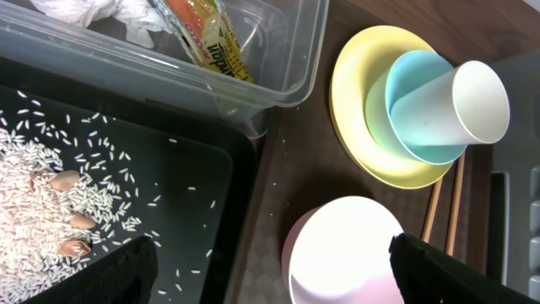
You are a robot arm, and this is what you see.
Input: I need to know whether the chopstick near column 456, row 197 is less than 0.5 metres from the hand's fingertips.
A: No B: Yes
Output: B
Input: how far forward must the claw go to be level with the cup near column 452, row 112
A: 0.284 metres B: 0.077 metres C: 0.148 metres D: 0.040 metres
Output: C
Input: In the left-right direction, how far is the cup near column 452, row 112 from the fingers?
A: 0.151 metres left B: 0.151 metres right
Output: B
Input: Robot, how far up or down in your own frame do you need to shift to line up with the cup near column 452, row 112? In m, please.
Output: 0.002 metres up
